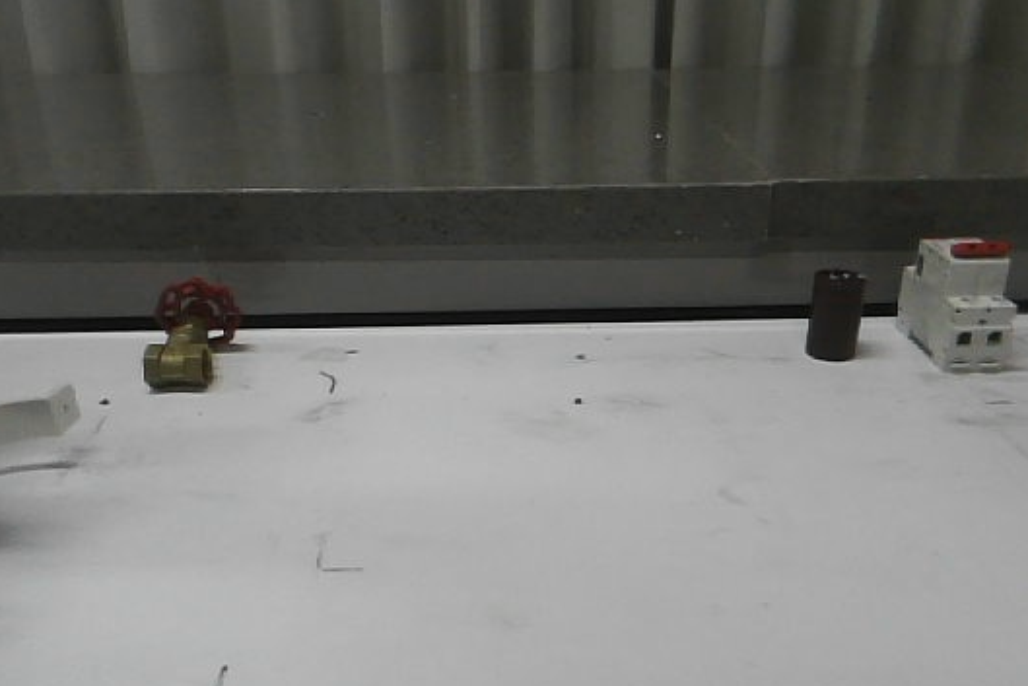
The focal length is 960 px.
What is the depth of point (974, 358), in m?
0.566
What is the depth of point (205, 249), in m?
0.635
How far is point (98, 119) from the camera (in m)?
1.268
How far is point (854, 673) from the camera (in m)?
0.341
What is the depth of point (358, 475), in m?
0.475
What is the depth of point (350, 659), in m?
0.353
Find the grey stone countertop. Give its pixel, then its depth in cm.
(290, 160), 125.5 cm
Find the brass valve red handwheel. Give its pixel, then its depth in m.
(195, 313), 0.598 m
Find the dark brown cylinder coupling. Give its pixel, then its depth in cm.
(838, 294), 57.4 cm
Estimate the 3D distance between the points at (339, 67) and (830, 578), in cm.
108.5
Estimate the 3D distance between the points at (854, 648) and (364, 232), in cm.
40.7
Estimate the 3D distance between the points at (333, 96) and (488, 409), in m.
0.853
